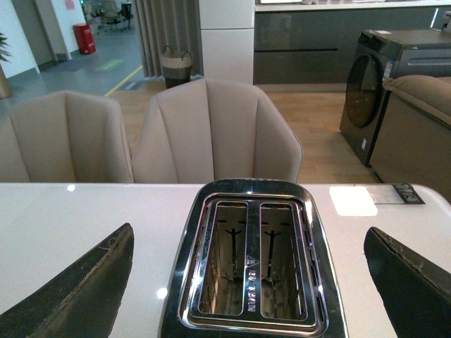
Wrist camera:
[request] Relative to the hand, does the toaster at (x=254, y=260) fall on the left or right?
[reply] right
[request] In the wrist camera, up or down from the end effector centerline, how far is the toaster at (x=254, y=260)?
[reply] 140 millimeters down
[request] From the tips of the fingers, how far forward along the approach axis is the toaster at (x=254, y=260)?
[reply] 115 millimeters
